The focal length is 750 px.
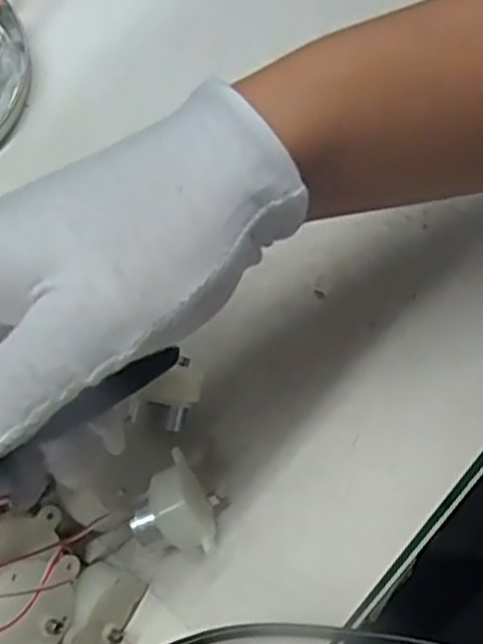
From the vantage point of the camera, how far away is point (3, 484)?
249 millimetres

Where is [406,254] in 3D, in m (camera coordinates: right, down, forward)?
(0.074, -0.030, 0.345)

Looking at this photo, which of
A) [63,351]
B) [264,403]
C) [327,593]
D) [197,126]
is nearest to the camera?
[63,351]

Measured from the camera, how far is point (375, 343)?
335mm

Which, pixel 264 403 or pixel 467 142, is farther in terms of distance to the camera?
pixel 264 403

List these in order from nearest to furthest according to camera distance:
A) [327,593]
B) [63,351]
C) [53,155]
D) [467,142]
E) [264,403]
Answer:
[63,351] < [467,142] < [327,593] < [264,403] < [53,155]

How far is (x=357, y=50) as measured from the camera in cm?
23.4

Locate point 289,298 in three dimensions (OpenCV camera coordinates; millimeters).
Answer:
(22, -10, 339)

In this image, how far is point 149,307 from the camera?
0.634ft

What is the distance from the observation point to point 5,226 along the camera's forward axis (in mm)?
201

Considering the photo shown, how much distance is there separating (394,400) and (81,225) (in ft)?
0.590

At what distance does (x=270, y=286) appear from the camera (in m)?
0.340

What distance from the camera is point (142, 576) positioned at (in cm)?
29.5

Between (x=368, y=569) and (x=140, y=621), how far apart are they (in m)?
0.093

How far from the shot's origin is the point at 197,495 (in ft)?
0.953

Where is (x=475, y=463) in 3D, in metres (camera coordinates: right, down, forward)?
(0.098, 0.060, 0.315)

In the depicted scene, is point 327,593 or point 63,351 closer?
point 63,351

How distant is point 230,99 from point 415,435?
174 mm

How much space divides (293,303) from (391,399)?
60mm

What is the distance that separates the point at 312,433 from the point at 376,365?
4.2cm

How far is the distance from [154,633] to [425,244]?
8.04 inches

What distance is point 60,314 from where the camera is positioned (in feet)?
0.622
